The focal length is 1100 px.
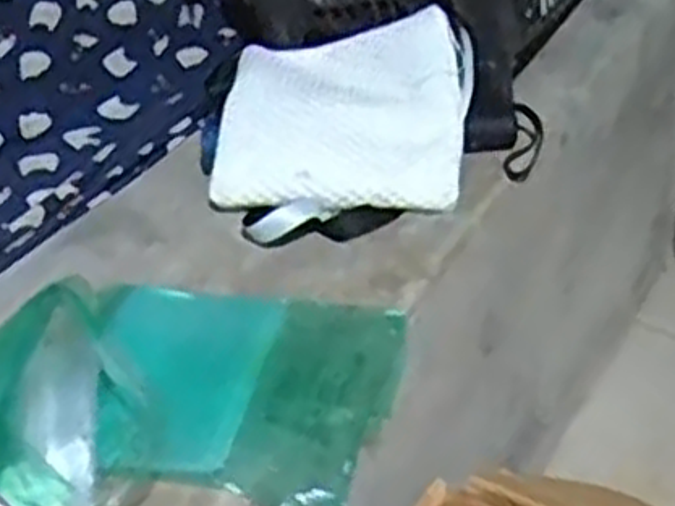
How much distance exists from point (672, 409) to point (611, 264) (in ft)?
0.65

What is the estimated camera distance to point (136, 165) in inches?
43.25

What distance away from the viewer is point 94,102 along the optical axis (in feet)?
3.62

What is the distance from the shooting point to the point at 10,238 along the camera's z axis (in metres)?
0.98

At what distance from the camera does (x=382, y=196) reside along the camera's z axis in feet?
3.14

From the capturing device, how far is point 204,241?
98.2 cm

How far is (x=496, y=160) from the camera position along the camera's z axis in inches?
39.74

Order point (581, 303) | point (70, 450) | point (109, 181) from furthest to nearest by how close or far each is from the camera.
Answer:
point (581, 303), point (109, 181), point (70, 450)

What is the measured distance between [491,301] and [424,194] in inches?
6.52

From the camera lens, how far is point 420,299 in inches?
34.72

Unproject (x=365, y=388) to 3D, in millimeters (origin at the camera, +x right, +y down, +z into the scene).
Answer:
(20, 101, 812)

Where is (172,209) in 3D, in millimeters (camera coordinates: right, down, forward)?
(-157, -42, 1038)

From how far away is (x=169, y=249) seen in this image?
3.228 feet

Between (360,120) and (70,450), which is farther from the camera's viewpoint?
(360,120)

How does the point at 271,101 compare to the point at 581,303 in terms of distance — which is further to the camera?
the point at 581,303

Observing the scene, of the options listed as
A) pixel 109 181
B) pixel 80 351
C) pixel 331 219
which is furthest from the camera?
pixel 109 181

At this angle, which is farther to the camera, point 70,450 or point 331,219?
point 331,219

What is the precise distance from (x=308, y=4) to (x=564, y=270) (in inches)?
17.08

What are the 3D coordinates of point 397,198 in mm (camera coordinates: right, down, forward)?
(52, -48, 957)

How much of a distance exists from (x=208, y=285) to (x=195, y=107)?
1.020ft

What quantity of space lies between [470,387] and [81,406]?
425 mm

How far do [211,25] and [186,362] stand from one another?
20.34 inches

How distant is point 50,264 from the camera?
97.5 cm
